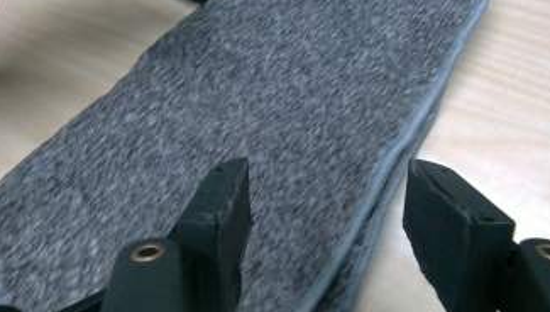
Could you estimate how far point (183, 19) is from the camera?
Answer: Around 21.5 cm.
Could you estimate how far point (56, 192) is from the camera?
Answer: Around 16.7 cm.
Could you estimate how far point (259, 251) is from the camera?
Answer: Around 14.4 cm.
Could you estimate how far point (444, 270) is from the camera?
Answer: Around 7.5 cm.
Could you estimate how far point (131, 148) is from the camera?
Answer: Around 17.7 cm.
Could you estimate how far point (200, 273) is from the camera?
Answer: Around 7.2 cm.
